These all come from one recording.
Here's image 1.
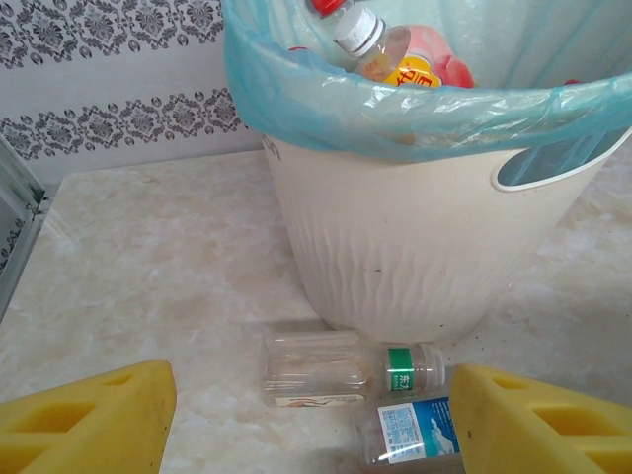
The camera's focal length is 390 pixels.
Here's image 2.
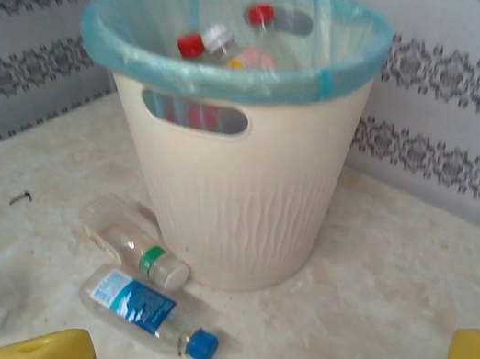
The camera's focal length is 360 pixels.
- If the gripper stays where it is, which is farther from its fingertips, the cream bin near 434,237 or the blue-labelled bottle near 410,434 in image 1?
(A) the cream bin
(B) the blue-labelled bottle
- B
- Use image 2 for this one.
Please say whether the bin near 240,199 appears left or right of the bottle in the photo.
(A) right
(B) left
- A
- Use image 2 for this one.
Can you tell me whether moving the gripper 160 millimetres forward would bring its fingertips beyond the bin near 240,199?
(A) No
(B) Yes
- A
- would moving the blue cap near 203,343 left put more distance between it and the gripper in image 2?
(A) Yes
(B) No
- A
